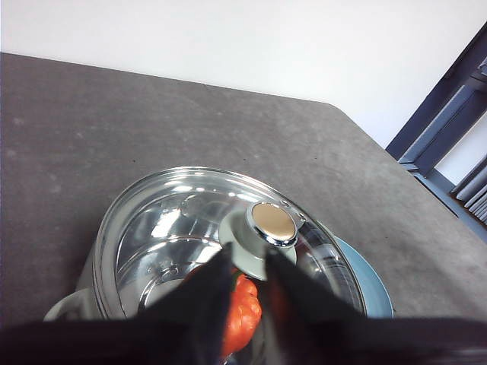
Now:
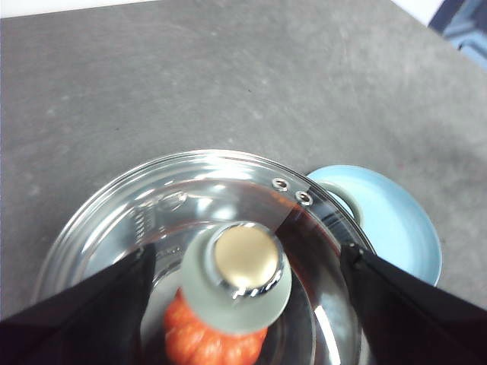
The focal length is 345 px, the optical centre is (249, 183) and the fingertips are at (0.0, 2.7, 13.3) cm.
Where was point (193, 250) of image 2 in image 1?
[229, 220]
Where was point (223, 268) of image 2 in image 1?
[258, 224]
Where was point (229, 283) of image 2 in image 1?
[263, 233]
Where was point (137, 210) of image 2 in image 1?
[166, 205]
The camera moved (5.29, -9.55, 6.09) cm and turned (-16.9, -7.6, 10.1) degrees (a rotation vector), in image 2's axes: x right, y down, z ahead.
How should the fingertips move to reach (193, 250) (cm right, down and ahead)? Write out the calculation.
In image 1: (229, 220)
Lens distortion: small
Without the rotation = (229, 220) rotated by (16.9, 7.6, -10.1) degrees = (273, 117)
Shift in y = 117 - 250 = -133 px
Pixels from centre = 117 - 183 = -66 px
Depth = (focal length * move down - pixels from centre * move ahead) / shift = (345 * (-9.55) - (-66) * 6.09) / (-133) = (-3294.75 - (-401.94)) / (-133) = -2892.81 / (-133) = 21.8 cm
Right of the camera = (x - centre x) * depth / focal length = (193 - 249) * 21.8 / 345 = -3.5 cm
Down from the camera = (y - centre y) * depth / focal length = (250 - 183) * 21.8 / 345 = 4.2 cm
Offset = (right, down, depth) - fingertips = (-3.5, 4.2, 21.8) - (0.0, 2.7, 13.3) = (-3.5, 1.5, 8.5) cm
Between the fingers? no
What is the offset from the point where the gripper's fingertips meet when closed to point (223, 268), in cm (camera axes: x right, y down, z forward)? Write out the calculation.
In image 1: (258, 224)
Lens distortion: small
Without the rotation = (258, 224) rotated by (16.9, 7.6, -10.1) degrees = (303, 115)
Shift in y = 115 - 268 = -153 px
Pixels from centre = 115 - 183 = -68 px
Depth = (focal length * move down - pixels from centre * move ahead) / shift = (345 * (-9.55) - (-68) * 6.09) / (-153) = (-3294.75 - (-414.12)) / (-153) = -2880.63 / (-153) = 18.8 cm
Right of the camera = (x - centre x) * depth / focal length = (223 - 249) * 18.8 / 345 = -1.4 cm
Down from the camera = (y - centre y) * depth / focal length = (268 - 183) * 18.8 / 345 = 4.6 cm
Offset = (right, down, depth) - fingertips = (-1.4, 4.6, 18.8) - (0.0, 2.7, 13.3) = (-1.4, 1.9, 5.5) cm
Between the fingers? no
